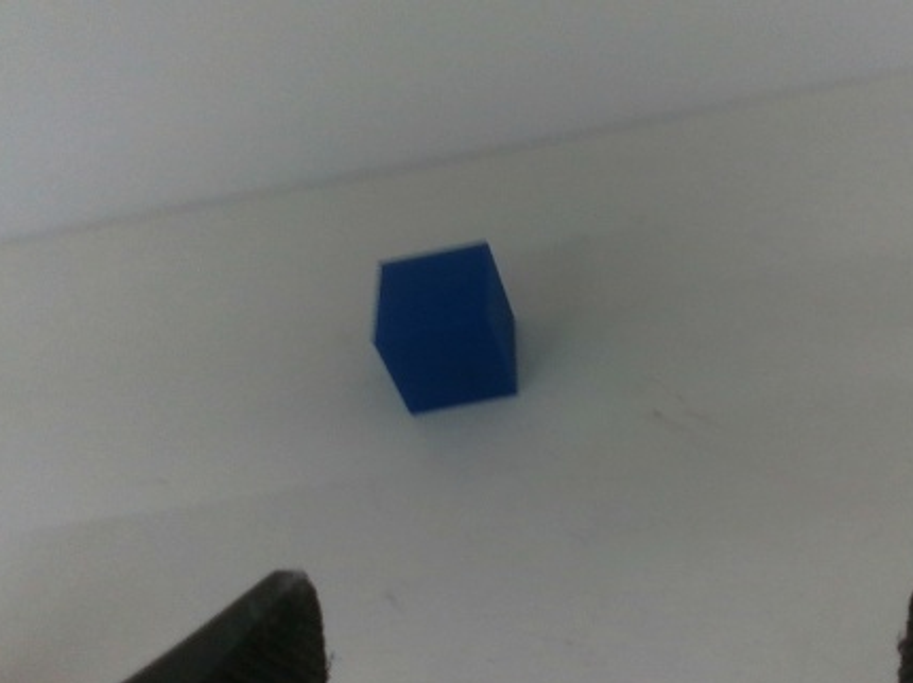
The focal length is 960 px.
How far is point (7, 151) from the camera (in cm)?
56.9
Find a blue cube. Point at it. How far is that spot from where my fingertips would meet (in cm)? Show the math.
Where the fingertips would meet: at (607, 645), depth ≈ 11.9 cm
Blue cube: at (442, 321), depth ≈ 39.2 cm
Forward = object depth − fingertip depth = 39.2 − 11.9 = 27.3 cm
Right of the fingertips ≈ -5.1 cm
Down from the fingertips ≈ -5.9 cm
Straight-line distance = √(forward² + right² + down²) = √(27.3² + (-5.1)² + (-5.9)²) = 28.4 cm
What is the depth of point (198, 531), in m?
0.410
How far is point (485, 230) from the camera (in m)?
0.512
